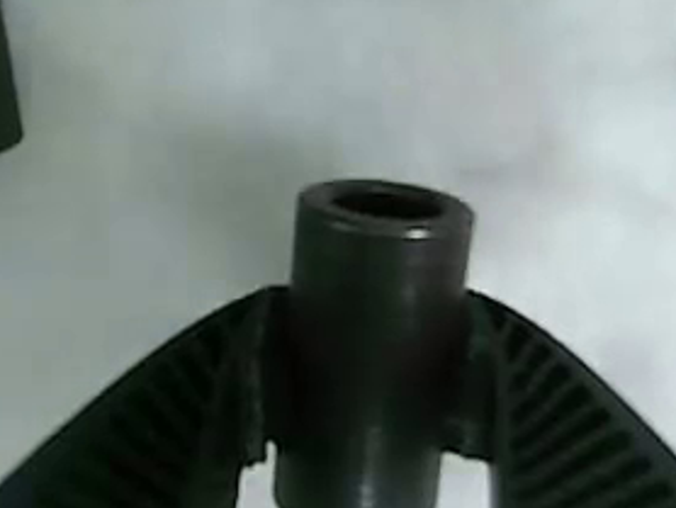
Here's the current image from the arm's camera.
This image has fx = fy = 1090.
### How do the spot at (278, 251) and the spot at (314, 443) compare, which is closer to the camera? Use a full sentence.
Between the spot at (278, 251) and the spot at (314, 443), the one more in the foreground is the spot at (314, 443).

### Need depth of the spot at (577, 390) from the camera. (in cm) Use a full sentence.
The spot at (577, 390) lies at roughly 11.7cm from the camera.

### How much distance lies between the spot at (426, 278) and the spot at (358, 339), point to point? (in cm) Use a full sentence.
A string stretched from the spot at (426, 278) to the spot at (358, 339) would measure 1.0cm.

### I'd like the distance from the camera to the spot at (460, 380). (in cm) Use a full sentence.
From the viewpoint of this photo, the spot at (460, 380) is 12.8cm away.

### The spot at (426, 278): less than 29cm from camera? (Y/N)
Y

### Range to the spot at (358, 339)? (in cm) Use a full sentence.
From the viewpoint of this photo, the spot at (358, 339) is 12.3cm away.

